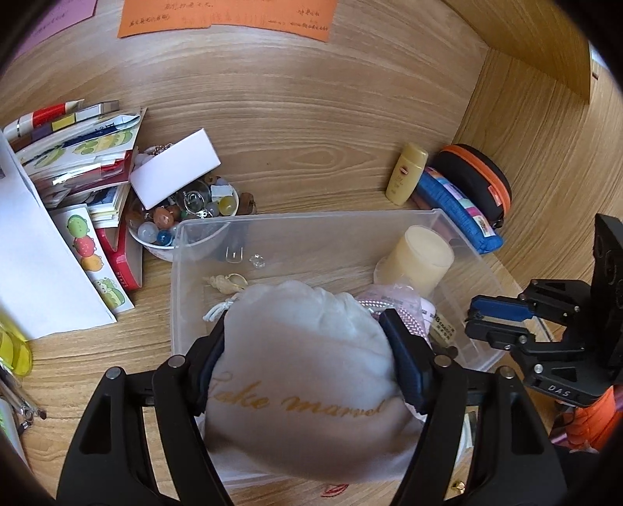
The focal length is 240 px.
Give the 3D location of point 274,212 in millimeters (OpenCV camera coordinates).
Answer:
(-47, -51, 299)

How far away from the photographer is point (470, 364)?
0.619 feet

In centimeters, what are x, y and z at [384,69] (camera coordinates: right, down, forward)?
(9.2, -23.1, 22.8)

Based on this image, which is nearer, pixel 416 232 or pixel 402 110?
pixel 416 232

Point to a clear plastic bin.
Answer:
[312, 218]

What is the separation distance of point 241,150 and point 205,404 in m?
0.24

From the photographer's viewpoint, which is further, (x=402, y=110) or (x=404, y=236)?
(x=402, y=110)

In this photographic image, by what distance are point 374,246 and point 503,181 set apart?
265 millimetres

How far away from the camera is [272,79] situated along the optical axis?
194mm

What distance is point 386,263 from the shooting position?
227mm

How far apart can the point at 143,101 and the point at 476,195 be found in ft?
1.47

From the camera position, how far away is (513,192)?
0.972 feet

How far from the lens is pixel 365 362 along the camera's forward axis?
0.261 feet

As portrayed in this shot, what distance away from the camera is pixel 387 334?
0.317ft

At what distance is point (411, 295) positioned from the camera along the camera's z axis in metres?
0.14

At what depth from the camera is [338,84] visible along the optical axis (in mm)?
226

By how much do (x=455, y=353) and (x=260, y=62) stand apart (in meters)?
0.33

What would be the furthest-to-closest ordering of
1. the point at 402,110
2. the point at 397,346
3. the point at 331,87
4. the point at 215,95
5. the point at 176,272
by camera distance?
the point at 402,110, the point at 331,87, the point at 215,95, the point at 176,272, the point at 397,346

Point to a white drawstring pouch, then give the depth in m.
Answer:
(304, 370), 0.072 m
